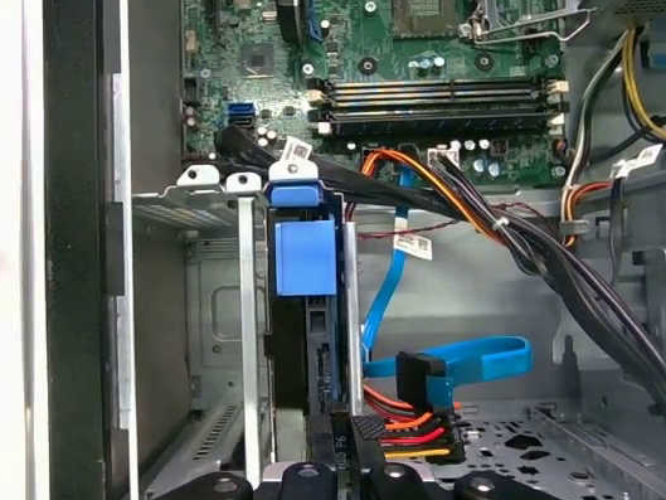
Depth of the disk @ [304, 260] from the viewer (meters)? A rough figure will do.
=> 0.18 m
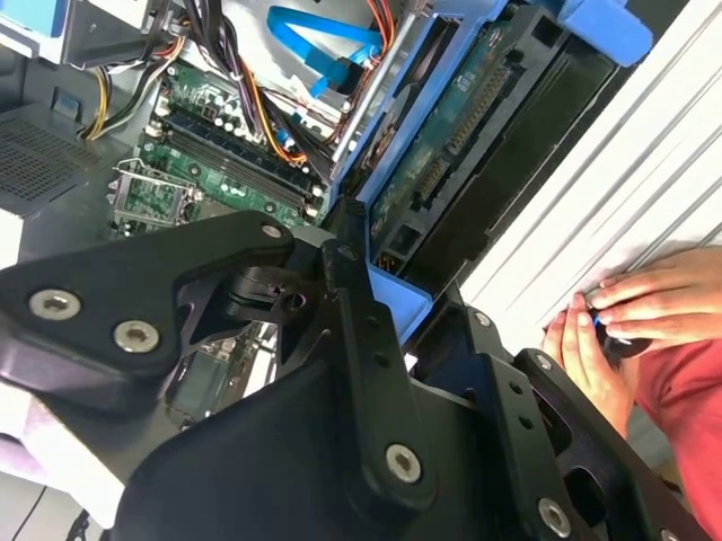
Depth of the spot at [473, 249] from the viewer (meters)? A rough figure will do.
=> 0.13 m
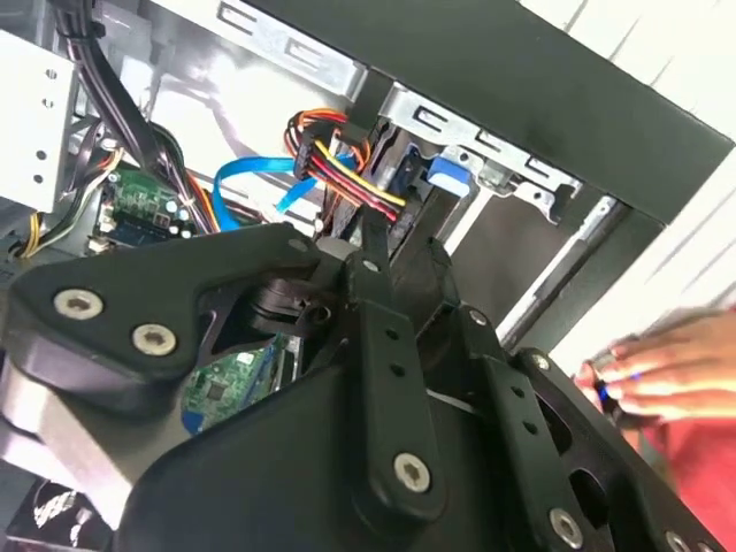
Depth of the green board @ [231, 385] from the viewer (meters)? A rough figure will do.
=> 0.43 m
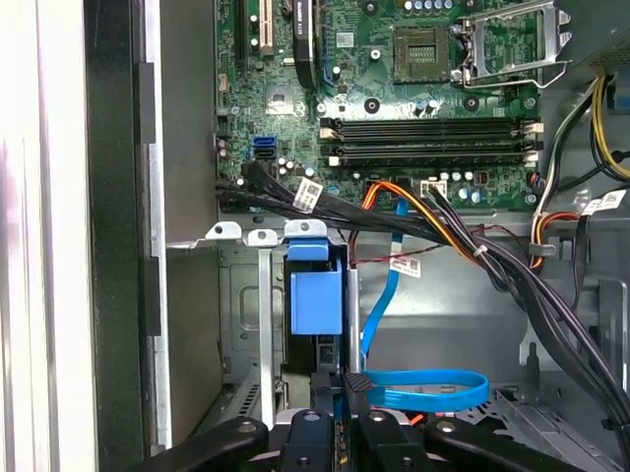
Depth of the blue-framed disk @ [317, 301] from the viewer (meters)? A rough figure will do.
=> 0.16 m
